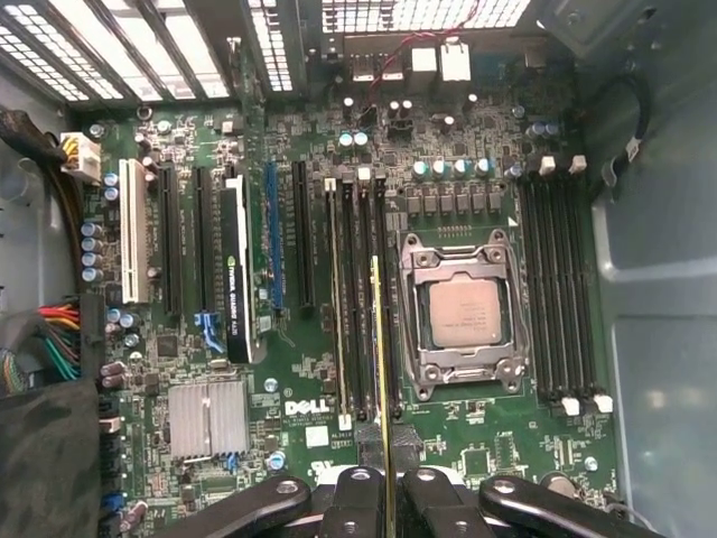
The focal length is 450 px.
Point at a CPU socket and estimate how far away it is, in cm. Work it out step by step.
Pixel: (464, 335)
Opposite edges: (461, 247), (466, 382)
Size in pixels = √((466 - 461)² + (382 - 247)²) = 135 px
Actual size ≈ 8.4 cm
Distance from the camera = focal length × actual size / size in pixels = 450 × 8.4 / 135 = 28.0 cm
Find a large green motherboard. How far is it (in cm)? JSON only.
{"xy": [315, 234], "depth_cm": 27.8}
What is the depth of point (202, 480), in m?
0.264
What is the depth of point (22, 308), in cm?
22.4
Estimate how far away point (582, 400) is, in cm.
26.4
